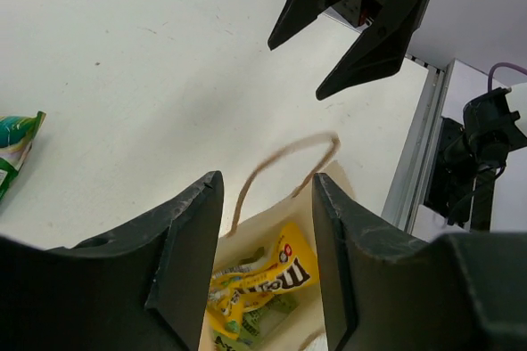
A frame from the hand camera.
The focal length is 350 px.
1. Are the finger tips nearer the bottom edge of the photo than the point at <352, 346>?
no
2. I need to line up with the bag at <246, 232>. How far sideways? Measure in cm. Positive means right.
-1.7
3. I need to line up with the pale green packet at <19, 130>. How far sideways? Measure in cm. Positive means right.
-28.9
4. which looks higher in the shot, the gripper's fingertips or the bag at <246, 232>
the gripper's fingertips
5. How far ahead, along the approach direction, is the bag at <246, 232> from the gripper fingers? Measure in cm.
2.4
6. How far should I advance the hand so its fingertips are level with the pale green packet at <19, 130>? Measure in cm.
17.2
